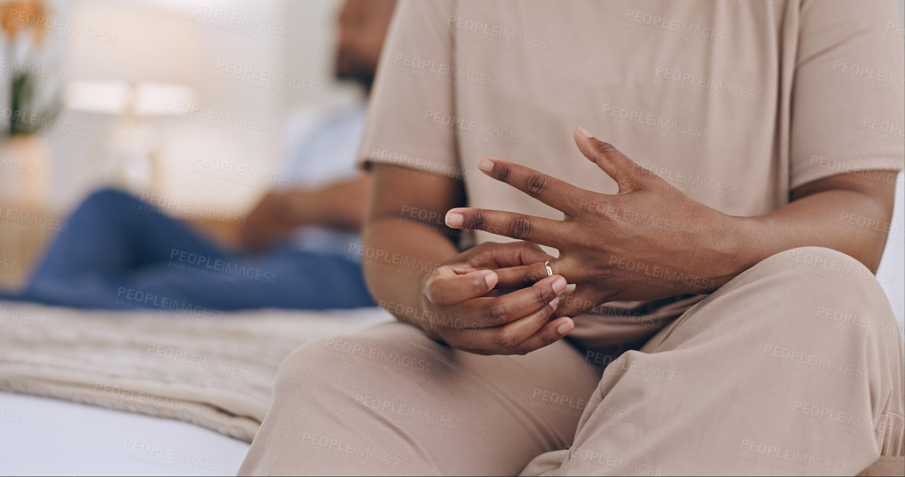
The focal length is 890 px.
Input: How long is the lampshade from one end to the other? Tell me briefly.
Output: At its longest, the lampshade measures roughly 0.33 metres.
